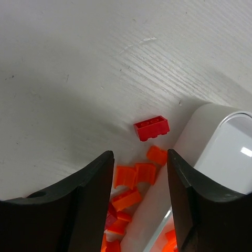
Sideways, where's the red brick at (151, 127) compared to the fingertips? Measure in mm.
right 9
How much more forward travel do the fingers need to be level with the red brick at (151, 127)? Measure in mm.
22
